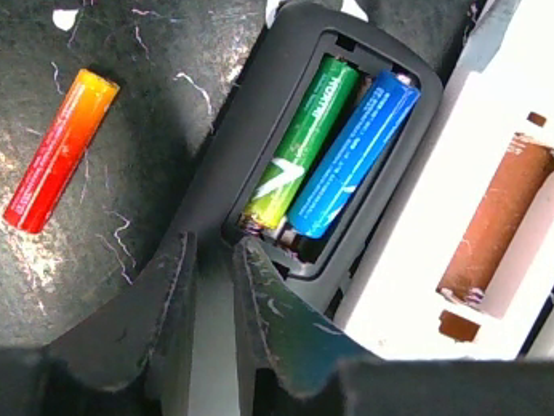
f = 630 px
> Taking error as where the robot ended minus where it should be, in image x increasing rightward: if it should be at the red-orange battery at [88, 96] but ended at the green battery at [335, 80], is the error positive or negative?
positive
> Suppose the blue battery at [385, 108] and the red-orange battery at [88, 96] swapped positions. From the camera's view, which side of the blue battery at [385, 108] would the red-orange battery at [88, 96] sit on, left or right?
right
